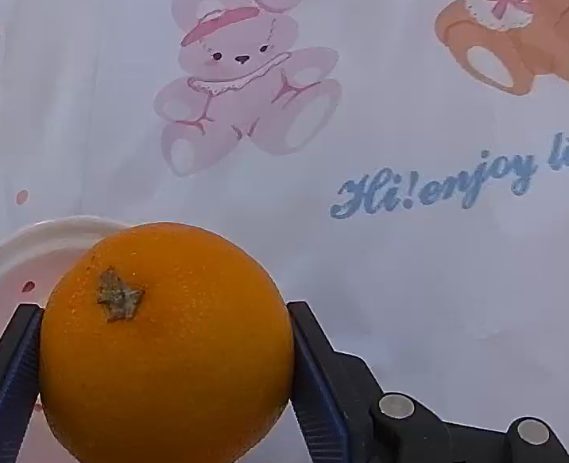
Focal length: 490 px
> Is the camera closer to the spot at pixel (x=364, y=188) than to the spot at pixel (x=259, y=306)?
A. No B. Yes
A.
> How far does the spot at pixel (x=184, y=259) lie from the point of view of this shot?
A. 41.4cm B. 9.9cm C. 20.3cm D. 84.6cm
B.
> Estimate how far from the lens the spot at pixel (x=110, y=438) is.
A. 8.6cm B. 15.2cm
A.
